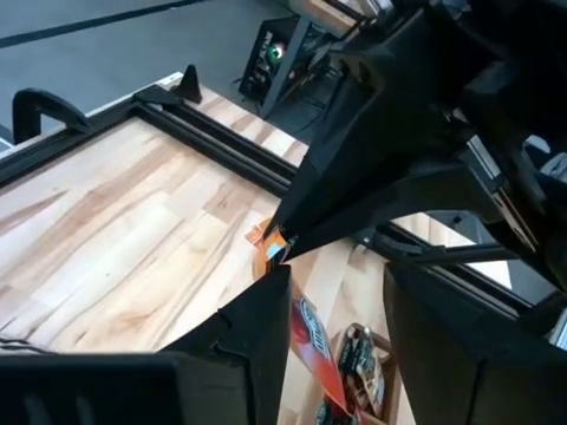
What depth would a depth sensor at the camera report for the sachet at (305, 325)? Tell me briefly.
The depth is 5.2 in.

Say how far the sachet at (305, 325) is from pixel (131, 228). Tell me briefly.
15.4 in or so.

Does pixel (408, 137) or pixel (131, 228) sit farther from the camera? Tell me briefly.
Pixel (131, 228) is farther.

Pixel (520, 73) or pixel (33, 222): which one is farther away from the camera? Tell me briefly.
Probably pixel (33, 222).

